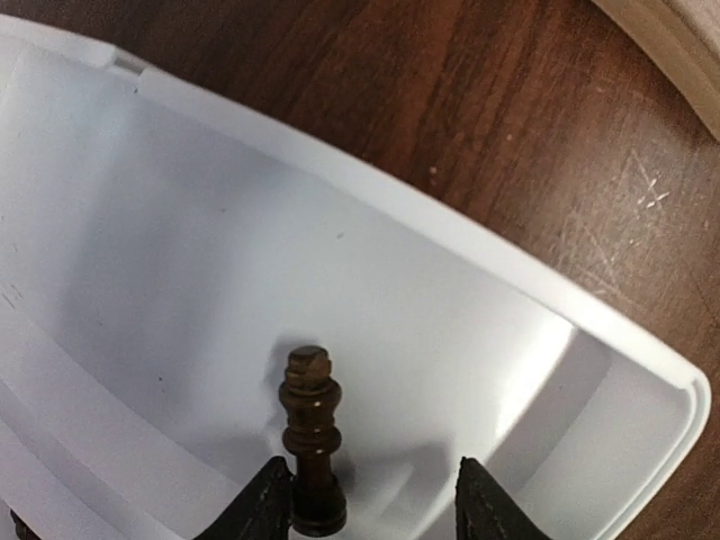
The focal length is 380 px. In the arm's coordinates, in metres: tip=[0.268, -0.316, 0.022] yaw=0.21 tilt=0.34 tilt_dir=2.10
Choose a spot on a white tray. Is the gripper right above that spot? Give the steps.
White tray: at (186, 239)
Spot straight below the gripper: (377, 459)
Offset right in the image ≈ -0.055 m
Offset up in the image ≈ 0.064 m
Image right, in the arm's axes = (cos(yaw), sin(yaw)) = (cos(0.21), sin(0.21)) = (0.978, 0.208)
Image up, in the arm's axes = (-sin(yaw), cos(yaw)) = (-0.208, 0.978)
Move = offset right × image right + offset up × image up = -0.055 × (0.978, 0.208) + 0.064 × (-0.208, 0.978) = (-0.067, 0.051) m
Target = tip + move = (0.268, -0.316) + (-0.067, 0.051) = (0.201, -0.265) m
Distance to move = √((-0.067)² + 0.051²) = 0.084 m
Lined up (within 0.02 m)? 0.084 ≥ 0.02, so no
